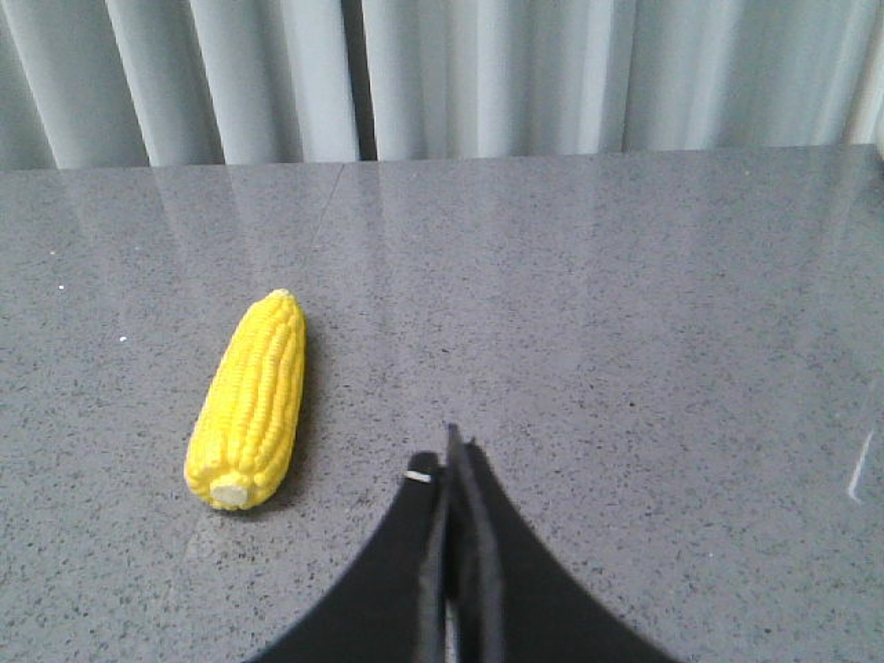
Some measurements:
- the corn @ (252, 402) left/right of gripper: left
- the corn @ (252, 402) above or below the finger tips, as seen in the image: above
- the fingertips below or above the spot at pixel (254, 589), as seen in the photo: above
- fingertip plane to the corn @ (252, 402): 21.6 cm
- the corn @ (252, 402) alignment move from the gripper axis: left: 10.1 cm, down: 9.5 cm
